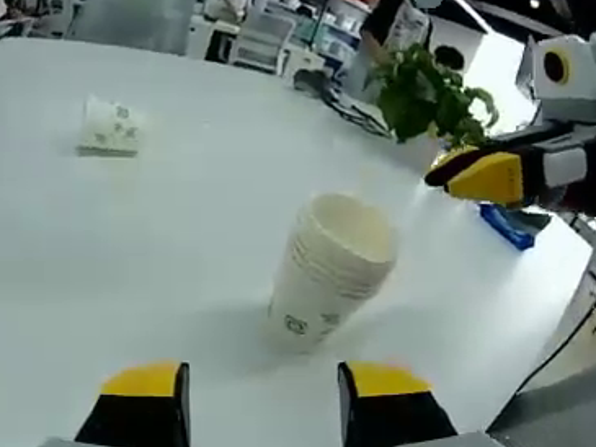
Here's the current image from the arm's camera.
Which one's further back, the point at (x=492, y=7) or the point at (x=351, y=108)?
point at (x=492, y=7)
How far away does the point at (x=382, y=232) sit from the point where this was shot? Use cm. Digits only.
25.9
What's the straight distance from the point at (x=541, y=59) over to the point at (x=382, y=232)? Use cm. Digits only.
19.2
Please tell me the depth of the point at (x=541, y=59) as seen from the camera. Use cm. Digits only.
19.5
Let me know the depth of the point at (x=208, y=5). Use cm. Digits only.
392.6
The point at (x=351, y=108) and the point at (x=74, y=70): distance? Use cm. Digits only.
91.9
